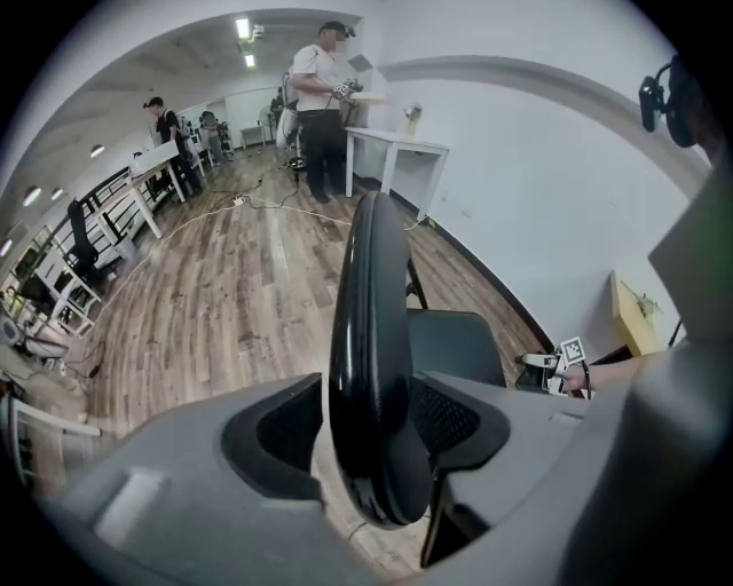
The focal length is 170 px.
Q1. Tell me the distance between the camera and pixel (380, 172). (Unit: cm) Return JSON.
A1. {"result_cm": 209}

Q2. Need depth of the white table at (394, 155) from the camera. (Unit: cm) Return JSON.
A2. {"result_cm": 104}

Q3. which is nearer, pixel (313, 246) or pixel (277, 290)
Return JSON.
A3. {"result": "pixel (277, 290)"}

Q4. From where this photo was taken, how far away is pixel (494, 208), in cm? Return JSON.
A4. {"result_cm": 103}

Q5. Please report the distance between the lens and pixel (296, 207). (Unit: cm) Return JSON.
A5. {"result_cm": 172}

Q6. What depth does the camera see pixel (419, 198) at, in cm? Return JSON.
A6. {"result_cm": 167}

Q7. How far does pixel (335, 259) lie from the point of view of this shot, in cm? Return JSON.
A7. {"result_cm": 126}

Q8. Tell me the distance between the white table at (394, 155) and pixel (296, 207). (Unit: cm) Return JSON.
A8. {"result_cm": 118}

